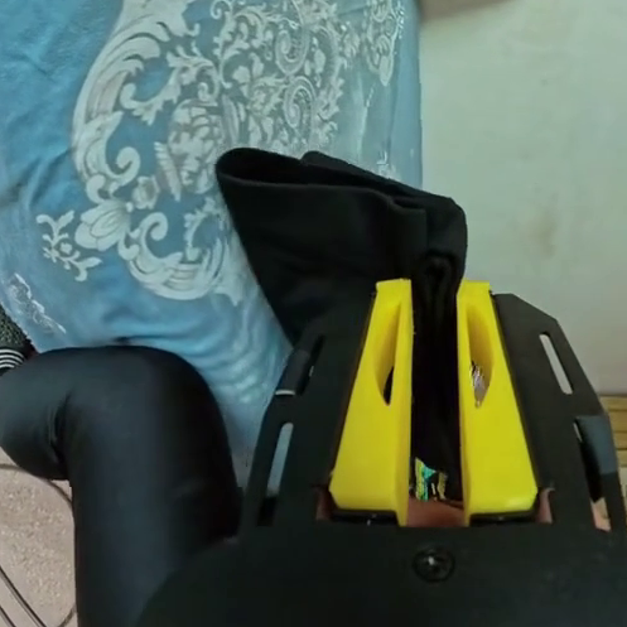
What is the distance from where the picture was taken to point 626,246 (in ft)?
3.559

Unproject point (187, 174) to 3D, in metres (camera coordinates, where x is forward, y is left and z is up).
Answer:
(0.299, 0.117, 0.117)

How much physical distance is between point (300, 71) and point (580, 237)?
4.485 ft

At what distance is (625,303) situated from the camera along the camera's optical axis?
1274 mm

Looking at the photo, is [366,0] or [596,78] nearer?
[366,0]

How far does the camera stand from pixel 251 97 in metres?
0.358

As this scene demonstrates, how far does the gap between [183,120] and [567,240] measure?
59.76 inches

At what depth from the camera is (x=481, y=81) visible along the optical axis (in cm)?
95.5

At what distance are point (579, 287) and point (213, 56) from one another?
1.723 meters

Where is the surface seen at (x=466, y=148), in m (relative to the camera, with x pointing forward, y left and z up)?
(1.158, -0.542, 0.632)

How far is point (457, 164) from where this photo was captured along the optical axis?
4.016 feet

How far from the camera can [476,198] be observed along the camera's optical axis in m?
1.293

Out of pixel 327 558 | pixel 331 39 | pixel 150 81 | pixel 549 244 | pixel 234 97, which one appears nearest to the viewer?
pixel 327 558

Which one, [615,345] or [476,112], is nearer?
[476,112]

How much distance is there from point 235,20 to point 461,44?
100.6 centimetres

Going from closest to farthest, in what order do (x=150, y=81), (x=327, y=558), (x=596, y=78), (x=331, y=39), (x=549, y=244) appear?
(x=327, y=558), (x=150, y=81), (x=331, y=39), (x=596, y=78), (x=549, y=244)

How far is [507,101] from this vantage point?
96.0 centimetres

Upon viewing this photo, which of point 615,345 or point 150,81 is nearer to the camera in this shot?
point 150,81

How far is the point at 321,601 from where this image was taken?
4.8cm

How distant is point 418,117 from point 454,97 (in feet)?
0.505

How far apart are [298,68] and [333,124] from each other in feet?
0.493

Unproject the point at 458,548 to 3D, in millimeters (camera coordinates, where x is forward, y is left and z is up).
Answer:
(47, -21, -39)

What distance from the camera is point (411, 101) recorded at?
3.213 feet
